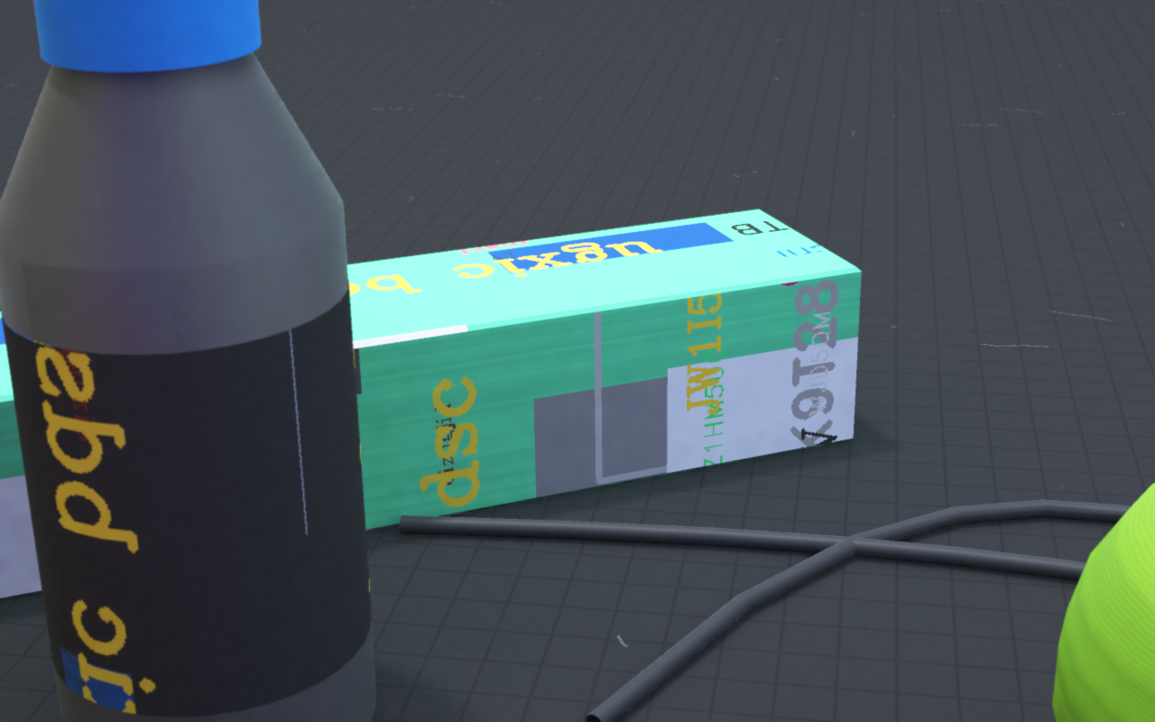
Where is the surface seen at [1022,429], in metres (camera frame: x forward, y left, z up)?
(0.381, -0.097, -0.015)

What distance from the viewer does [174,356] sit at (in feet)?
0.770

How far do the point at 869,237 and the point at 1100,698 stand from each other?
30.7 centimetres

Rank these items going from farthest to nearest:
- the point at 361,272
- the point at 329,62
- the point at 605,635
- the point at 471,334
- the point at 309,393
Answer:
1. the point at 329,62
2. the point at 361,272
3. the point at 471,334
4. the point at 605,635
5. the point at 309,393

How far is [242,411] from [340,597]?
3.8 centimetres

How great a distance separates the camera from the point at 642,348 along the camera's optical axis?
1.145 feet

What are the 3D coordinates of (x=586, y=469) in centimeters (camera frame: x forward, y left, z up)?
(35.4, -0.2, -2.2)

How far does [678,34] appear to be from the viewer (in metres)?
0.778

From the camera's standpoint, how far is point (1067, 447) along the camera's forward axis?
14.66 inches

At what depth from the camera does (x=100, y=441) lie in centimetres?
24.0

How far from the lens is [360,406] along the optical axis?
0.331 meters

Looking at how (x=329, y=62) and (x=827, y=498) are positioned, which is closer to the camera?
(x=827, y=498)

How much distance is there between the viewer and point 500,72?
713mm

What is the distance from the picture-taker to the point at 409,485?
34.0cm

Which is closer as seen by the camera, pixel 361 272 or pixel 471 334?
pixel 471 334

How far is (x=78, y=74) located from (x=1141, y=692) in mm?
156

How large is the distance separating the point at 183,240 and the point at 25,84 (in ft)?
1.684

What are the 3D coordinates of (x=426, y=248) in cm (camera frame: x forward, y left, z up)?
(50.3, 4.4, 3.2)

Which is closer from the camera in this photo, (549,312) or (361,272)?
(549,312)

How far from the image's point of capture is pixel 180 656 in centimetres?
25.2

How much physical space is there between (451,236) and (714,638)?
23.7 cm

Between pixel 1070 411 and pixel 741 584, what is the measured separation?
0.111 m

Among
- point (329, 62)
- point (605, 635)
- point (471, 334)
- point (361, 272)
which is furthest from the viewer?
point (329, 62)
